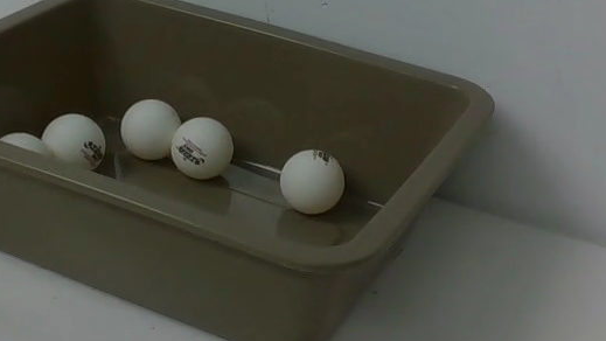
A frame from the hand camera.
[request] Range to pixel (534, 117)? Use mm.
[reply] 654
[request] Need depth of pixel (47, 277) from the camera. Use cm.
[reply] 58.9
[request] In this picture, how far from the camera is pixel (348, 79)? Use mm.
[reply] 662
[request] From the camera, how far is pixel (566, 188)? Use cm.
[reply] 66.7
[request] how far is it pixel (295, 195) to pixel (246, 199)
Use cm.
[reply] 4.1
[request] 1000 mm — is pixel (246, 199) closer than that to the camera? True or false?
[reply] true
